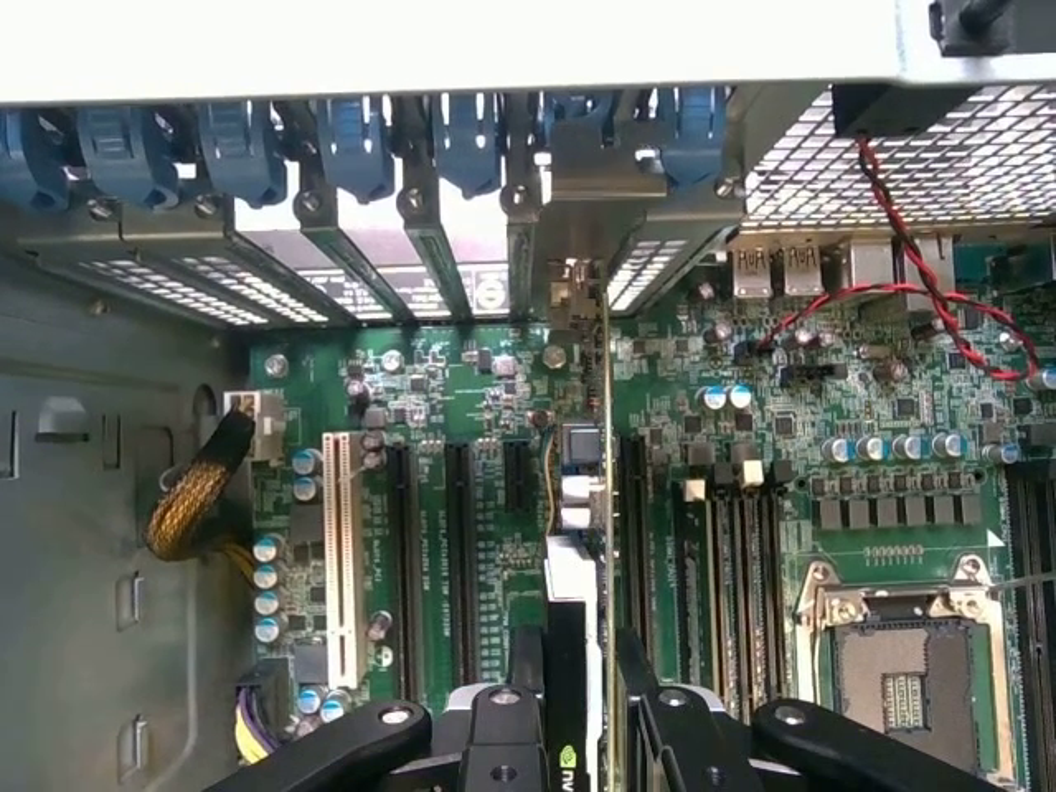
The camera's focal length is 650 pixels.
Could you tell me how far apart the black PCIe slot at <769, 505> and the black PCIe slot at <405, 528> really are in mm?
131 mm.

